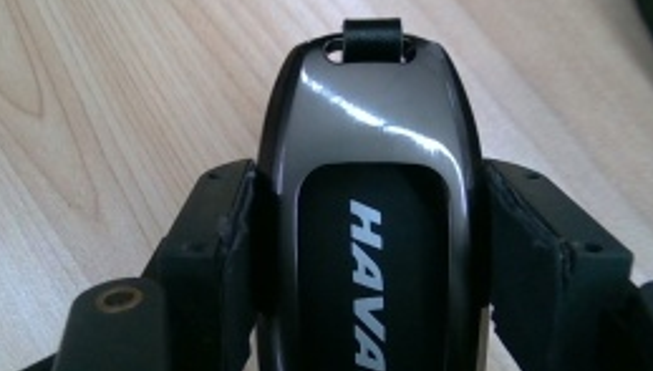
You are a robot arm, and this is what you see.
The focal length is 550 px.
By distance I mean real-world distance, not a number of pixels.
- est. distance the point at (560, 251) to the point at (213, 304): 4.4 centimetres
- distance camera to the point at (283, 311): 8.4 centimetres
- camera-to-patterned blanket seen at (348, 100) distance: No patterned blanket in this image
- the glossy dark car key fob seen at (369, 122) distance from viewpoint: 8.3 centimetres
